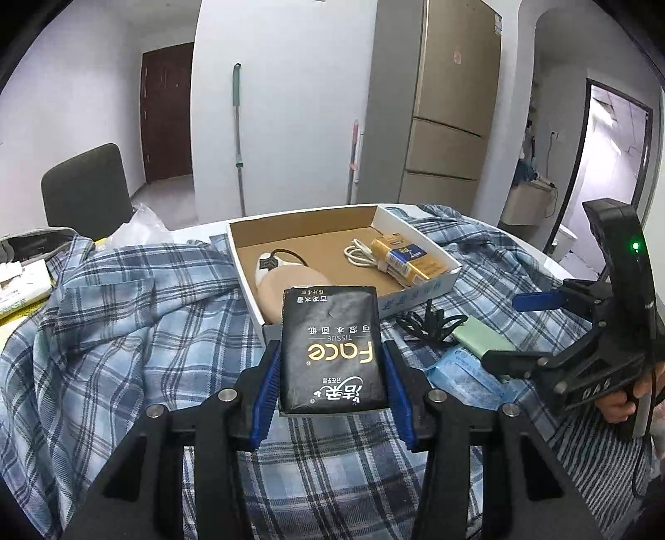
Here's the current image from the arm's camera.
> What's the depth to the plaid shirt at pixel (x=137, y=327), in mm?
184 millimetres
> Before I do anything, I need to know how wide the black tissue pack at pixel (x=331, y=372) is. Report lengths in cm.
5 centimetres
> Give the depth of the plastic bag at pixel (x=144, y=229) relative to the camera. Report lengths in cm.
27 centimetres
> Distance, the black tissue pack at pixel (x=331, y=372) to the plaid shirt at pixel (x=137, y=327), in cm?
20 centimetres
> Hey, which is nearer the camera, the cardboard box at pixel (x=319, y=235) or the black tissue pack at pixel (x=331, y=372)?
the black tissue pack
